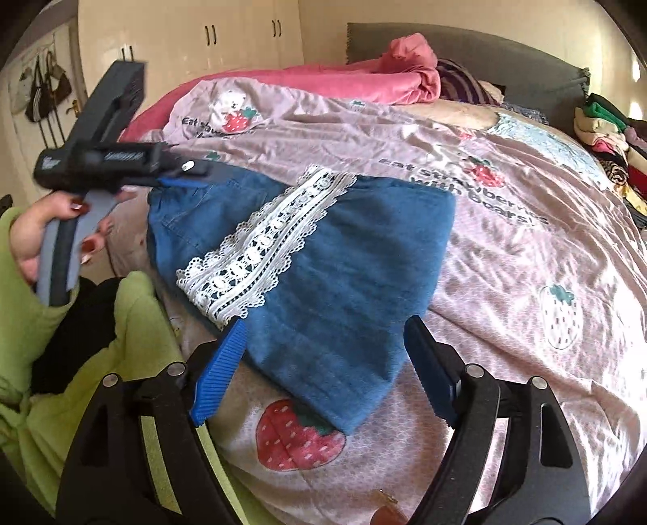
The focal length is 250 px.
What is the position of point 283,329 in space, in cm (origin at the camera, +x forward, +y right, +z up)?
(16.6, -2.7, -4.9)

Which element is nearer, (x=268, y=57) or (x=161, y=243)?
(x=161, y=243)

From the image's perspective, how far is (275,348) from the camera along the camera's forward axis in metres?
0.156

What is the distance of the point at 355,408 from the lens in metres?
0.120

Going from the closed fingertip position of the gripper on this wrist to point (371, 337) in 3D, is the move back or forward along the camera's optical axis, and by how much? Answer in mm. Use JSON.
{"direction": "forward", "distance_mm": 23}

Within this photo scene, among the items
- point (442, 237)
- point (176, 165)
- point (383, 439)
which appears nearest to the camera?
point (383, 439)

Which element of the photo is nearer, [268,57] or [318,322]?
[318,322]

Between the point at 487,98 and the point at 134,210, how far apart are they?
1.750 metres

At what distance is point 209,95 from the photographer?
21.03 inches

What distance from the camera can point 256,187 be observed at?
0.932ft

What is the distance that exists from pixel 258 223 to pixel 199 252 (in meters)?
0.070

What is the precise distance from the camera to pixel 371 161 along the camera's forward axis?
0.352 m

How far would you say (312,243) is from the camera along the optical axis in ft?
0.663

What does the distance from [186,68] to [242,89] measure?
69.41 inches

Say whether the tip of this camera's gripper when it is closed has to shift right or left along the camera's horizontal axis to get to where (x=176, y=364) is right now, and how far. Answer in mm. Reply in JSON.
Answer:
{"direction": "left", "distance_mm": 55}

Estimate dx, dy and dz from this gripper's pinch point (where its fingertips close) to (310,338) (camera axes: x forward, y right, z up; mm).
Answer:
(31, -9, -17)

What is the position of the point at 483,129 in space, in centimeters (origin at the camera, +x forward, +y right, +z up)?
(59.5, 51.2, 41.2)

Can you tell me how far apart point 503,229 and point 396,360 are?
210mm

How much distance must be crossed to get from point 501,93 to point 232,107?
6.117ft

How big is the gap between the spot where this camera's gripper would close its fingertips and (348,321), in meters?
0.037

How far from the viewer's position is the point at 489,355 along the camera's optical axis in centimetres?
13.3

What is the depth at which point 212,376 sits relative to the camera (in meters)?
0.078

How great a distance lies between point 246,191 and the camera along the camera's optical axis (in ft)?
0.919

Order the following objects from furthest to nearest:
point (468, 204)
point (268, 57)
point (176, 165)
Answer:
point (268, 57) > point (468, 204) > point (176, 165)

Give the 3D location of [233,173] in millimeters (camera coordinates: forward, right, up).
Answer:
(298, -116, 111)

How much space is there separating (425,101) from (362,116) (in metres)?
0.613

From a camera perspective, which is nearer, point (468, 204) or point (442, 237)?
point (442, 237)
